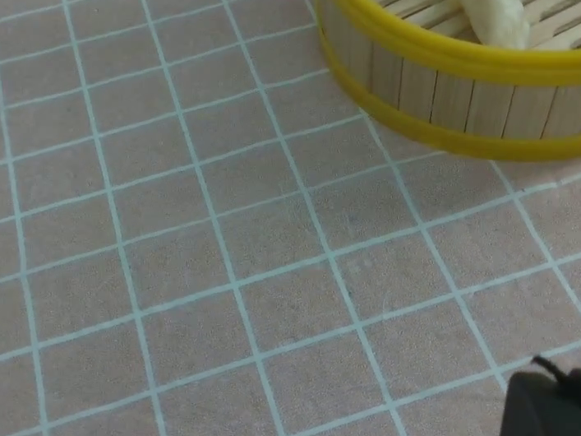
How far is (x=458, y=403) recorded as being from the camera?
31.4 centimetres

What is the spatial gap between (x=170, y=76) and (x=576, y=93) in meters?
0.220

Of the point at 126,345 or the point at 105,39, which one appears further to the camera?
the point at 105,39

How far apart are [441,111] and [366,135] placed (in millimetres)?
45

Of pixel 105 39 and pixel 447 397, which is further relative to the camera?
pixel 105 39

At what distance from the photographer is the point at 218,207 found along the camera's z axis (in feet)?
1.241

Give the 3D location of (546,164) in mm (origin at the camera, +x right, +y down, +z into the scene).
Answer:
(129, -27, 381)

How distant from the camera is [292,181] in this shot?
15.16 inches

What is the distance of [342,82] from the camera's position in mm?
417

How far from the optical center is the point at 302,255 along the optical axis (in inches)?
14.16

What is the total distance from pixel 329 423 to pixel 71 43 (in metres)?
0.284

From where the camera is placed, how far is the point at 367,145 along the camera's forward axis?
0.396m

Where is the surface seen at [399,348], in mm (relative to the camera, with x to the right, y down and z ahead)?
(48, 58, 329)

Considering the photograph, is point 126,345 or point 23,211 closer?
point 126,345

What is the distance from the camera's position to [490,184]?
0.376 m

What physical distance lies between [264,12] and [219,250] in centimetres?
17.2

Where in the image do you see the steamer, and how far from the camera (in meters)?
[526,92], 0.347 meters

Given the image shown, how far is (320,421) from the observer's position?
1.026 ft
